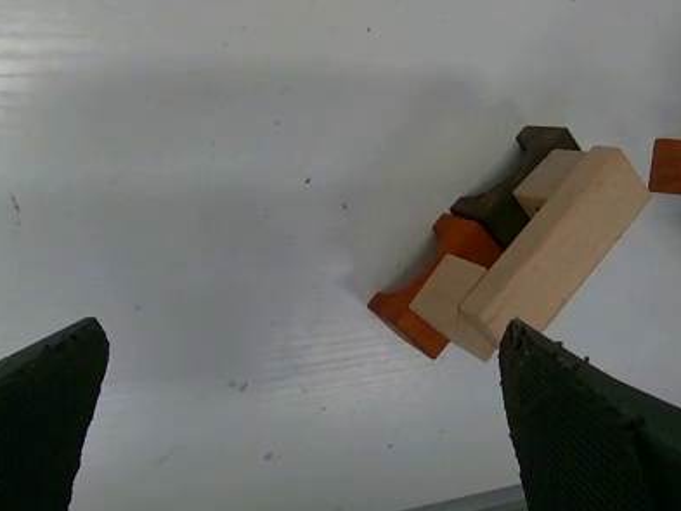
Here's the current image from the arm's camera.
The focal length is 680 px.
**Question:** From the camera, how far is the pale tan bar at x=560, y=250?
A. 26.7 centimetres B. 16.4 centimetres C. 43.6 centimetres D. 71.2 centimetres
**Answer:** A

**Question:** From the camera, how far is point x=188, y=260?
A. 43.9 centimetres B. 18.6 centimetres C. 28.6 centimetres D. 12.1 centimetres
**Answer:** C

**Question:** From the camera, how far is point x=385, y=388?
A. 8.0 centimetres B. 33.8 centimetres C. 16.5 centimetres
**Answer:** B

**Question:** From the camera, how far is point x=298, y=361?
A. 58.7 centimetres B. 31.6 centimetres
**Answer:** B

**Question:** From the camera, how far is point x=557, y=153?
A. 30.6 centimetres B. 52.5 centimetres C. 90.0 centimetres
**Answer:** A

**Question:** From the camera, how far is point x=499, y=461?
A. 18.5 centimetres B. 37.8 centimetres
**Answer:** B

